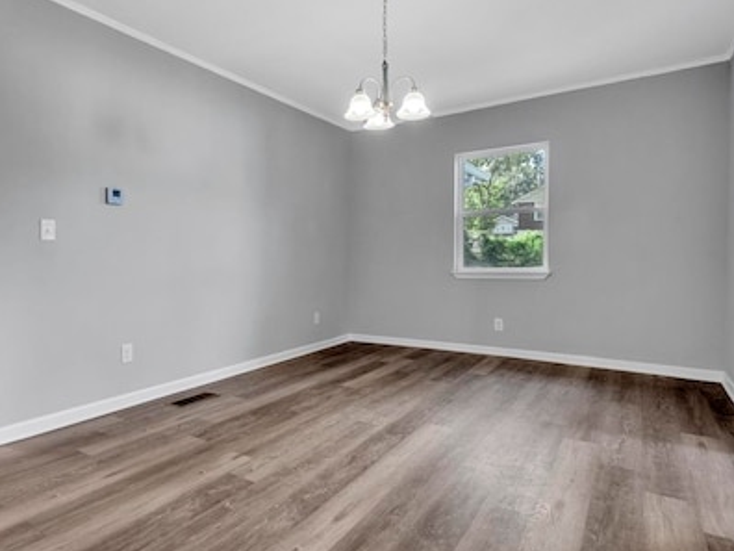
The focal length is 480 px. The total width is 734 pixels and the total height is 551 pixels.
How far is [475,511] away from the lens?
213 centimetres

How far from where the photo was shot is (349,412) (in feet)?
10.9

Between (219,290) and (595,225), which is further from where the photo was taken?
(595,225)

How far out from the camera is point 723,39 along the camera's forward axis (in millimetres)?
3987

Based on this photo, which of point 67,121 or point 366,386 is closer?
point 67,121

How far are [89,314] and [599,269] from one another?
14.4ft

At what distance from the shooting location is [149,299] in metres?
3.36

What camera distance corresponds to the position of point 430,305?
556cm

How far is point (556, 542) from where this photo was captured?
194cm

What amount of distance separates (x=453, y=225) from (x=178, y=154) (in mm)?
3060

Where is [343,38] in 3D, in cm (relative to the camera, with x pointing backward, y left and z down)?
(-350, 19, -176)

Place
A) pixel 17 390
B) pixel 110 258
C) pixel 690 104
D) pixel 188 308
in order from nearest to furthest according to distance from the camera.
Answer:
pixel 17 390
pixel 110 258
pixel 188 308
pixel 690 104

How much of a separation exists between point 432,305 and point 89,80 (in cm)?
401

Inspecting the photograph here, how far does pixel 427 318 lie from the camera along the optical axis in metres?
5.60

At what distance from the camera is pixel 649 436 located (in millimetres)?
3110

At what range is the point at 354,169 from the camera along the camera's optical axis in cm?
597

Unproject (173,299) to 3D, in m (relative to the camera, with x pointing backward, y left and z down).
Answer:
(-3.58, 1.53, 0.19)

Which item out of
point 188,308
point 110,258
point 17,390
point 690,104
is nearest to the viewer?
point 17,390

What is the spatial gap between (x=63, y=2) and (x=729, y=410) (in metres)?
5.09

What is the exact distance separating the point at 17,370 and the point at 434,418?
257cm

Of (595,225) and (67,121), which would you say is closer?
(67,121)

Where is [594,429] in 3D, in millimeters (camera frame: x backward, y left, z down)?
(-3188, -1328, 920)

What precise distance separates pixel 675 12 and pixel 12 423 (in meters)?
4.88
